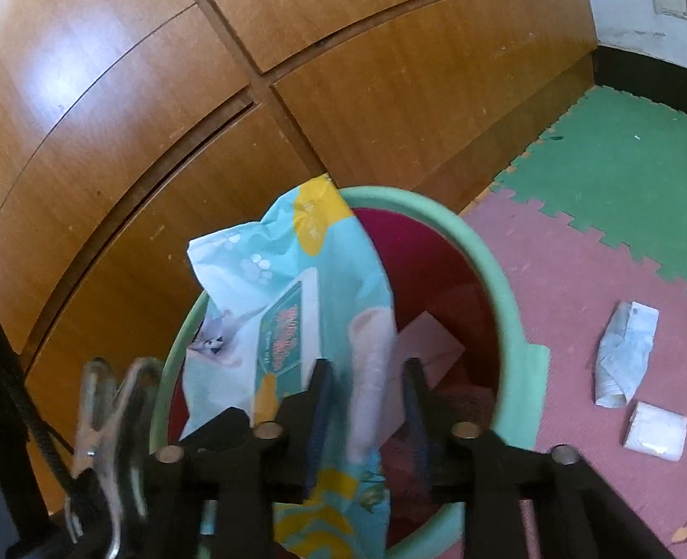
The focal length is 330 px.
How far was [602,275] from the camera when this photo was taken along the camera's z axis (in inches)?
13.06

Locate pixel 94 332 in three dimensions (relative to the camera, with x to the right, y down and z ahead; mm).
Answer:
(-268, 55, 273)

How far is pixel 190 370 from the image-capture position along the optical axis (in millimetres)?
181

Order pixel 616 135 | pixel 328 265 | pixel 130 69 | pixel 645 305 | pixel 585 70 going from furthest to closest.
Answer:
pixel 585 70 → pixel 616 135 → pixel 645 305 → pixel 130 69 → pixel 328 265

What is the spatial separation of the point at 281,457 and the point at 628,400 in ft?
1.144

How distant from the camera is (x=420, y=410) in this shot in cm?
8.8

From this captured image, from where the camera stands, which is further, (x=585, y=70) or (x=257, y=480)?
(x=585, y=70)

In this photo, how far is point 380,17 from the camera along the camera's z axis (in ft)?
0.878

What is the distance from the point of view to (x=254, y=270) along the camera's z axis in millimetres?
197

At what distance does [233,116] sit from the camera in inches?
10.35

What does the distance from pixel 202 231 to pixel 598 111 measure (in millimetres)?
813

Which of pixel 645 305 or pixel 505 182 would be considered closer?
pixel 645 305

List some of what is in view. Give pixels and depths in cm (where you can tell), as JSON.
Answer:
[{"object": "small white packet", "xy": [655, 430]}, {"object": "crumpled paper", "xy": [623, 355], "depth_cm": 24.7}, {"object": "pink floor mat", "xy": [583, 299], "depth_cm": 33.0}]

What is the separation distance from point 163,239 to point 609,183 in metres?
0.639

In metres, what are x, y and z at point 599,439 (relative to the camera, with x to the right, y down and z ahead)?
(0.261, 0.167, 0.231)

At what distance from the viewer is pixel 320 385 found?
105 millimetres

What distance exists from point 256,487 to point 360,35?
0.365 m

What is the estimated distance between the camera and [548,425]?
0.273 metres
